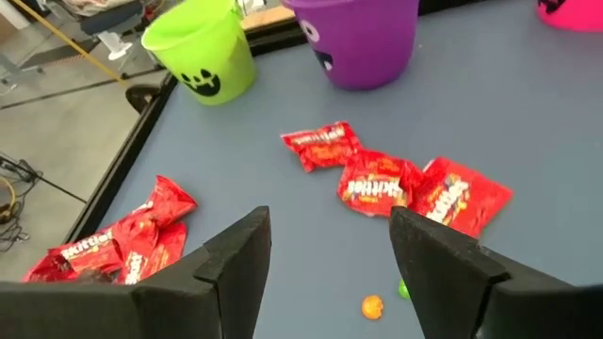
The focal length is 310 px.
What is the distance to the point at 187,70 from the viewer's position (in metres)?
0.425

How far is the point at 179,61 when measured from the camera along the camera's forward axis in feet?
1.356

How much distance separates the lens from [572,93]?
299mm

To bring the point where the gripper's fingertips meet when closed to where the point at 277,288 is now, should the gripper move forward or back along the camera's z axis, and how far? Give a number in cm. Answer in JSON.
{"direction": "forward", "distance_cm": 16.0}

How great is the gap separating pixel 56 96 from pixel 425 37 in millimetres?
3860

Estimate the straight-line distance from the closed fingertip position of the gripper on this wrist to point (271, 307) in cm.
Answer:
18.3

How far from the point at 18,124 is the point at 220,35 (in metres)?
3.692

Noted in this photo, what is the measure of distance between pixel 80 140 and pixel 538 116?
2884 mm

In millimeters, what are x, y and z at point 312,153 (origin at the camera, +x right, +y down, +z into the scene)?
(9, -20, 328)

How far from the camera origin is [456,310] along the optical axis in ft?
0.223

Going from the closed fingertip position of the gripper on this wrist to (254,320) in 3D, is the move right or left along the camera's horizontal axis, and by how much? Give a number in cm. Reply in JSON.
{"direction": "left", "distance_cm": 2.4}

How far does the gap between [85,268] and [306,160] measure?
0.847 feet

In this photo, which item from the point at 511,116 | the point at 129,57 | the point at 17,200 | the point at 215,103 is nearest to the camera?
the point at 511,116

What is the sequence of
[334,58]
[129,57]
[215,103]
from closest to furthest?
[334,58] < [215,103] < [129,57]

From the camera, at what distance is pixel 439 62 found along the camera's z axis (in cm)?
38.6

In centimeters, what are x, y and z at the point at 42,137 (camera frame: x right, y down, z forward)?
(-227.4, -31.3, 262.8)

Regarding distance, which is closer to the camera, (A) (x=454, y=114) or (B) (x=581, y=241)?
(B) (x=581, y=241)

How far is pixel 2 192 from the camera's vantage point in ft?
7.179

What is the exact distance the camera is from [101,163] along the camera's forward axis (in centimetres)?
207.8

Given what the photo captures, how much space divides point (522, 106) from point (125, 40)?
3.930 m

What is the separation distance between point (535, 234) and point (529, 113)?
5.28 inches

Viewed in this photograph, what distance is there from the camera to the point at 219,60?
42.8 centimetres

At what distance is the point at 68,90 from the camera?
309.8cm

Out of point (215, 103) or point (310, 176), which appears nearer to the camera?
point (310, 176)

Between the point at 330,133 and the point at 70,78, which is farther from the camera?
the point at 70,78

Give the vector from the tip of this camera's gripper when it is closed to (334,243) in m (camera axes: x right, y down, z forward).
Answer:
(0.017, 0.045, 0.170)

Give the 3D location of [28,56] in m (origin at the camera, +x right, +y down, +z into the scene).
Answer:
(-3.475, -1.477, 3.817)
